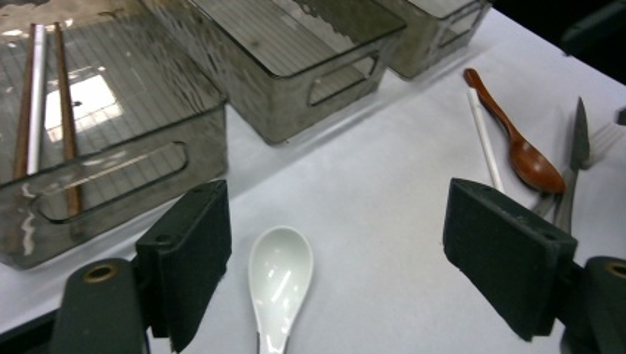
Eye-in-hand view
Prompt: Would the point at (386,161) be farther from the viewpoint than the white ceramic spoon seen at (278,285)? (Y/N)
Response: Y

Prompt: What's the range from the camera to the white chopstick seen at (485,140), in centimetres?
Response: Around 32.9 centimetres

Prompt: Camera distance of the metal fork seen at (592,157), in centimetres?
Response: Around 33.8 centimetres

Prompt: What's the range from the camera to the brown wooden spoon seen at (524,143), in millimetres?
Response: Around 317 millimetres

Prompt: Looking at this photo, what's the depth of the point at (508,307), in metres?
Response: Around 0.075 metres

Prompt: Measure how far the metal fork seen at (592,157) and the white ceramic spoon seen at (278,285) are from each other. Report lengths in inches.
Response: Around 14.1 inches

